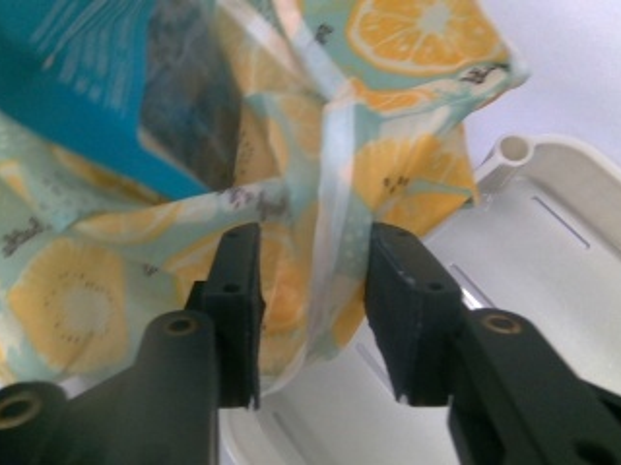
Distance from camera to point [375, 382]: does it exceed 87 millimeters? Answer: Yes
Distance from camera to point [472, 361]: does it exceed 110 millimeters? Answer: No
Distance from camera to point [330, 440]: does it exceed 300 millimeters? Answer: No
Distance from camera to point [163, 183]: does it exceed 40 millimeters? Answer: Yes
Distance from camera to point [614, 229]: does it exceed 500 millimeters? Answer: No
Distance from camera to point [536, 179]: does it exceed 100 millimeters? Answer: Yes
